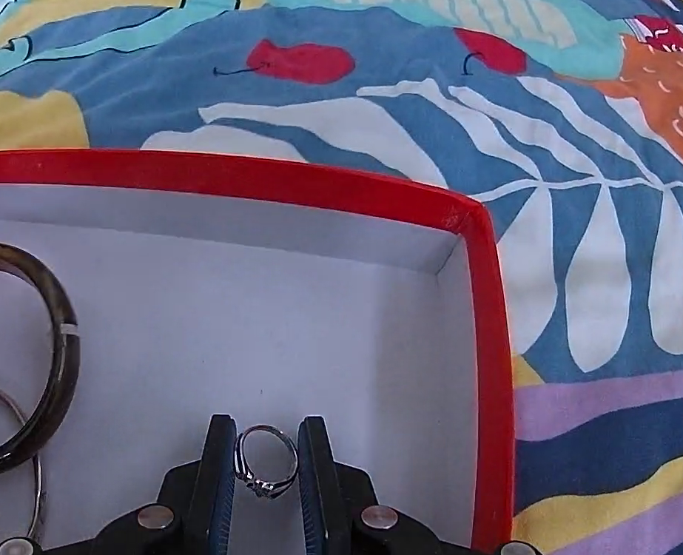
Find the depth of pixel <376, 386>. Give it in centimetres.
13.5 centimeters.
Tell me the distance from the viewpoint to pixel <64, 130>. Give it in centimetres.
18.2 centimeters.
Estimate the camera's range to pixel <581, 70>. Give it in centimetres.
30.5 centimeters.
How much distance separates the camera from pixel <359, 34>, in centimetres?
27.2 centimeters.
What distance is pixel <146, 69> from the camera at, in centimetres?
22.3 centimeters.
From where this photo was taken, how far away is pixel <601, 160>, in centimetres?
22.5 centimeters.
